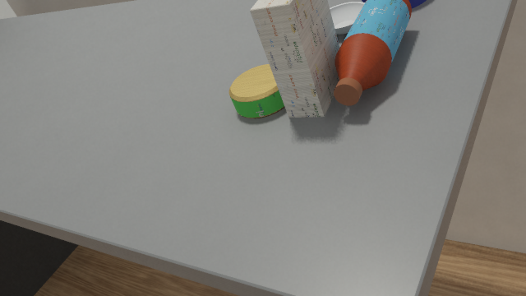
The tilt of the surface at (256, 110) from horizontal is 90°.
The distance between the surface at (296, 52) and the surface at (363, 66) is 3.2 in.
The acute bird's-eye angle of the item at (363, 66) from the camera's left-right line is 65°.
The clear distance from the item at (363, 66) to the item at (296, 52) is 0.2 in.
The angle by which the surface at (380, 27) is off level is 36°.
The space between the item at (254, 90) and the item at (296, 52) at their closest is 0.3 in.
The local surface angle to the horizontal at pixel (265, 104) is 90°.
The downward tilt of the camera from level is 36°.
